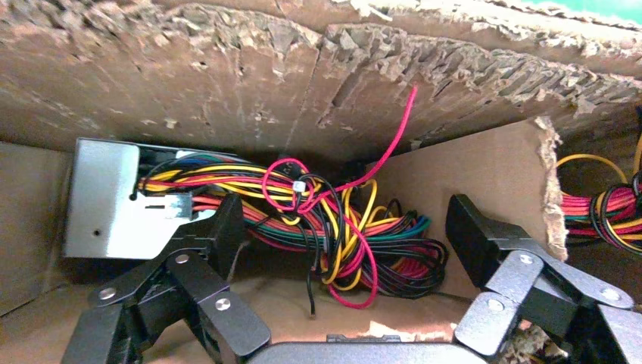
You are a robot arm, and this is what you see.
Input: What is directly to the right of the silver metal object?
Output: A bundle of multicoloured wires
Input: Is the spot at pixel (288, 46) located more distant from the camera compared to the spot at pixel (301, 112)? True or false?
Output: false
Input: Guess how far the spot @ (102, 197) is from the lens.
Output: I'd estimate 7.5 inches.
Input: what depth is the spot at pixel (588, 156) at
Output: About 5.8 inches.
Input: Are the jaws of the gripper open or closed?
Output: The jaws of the gripper are open, with a wide gap between them.
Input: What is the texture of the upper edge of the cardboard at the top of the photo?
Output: The edge is rough and torn, with frayed, layered fibres exposed.
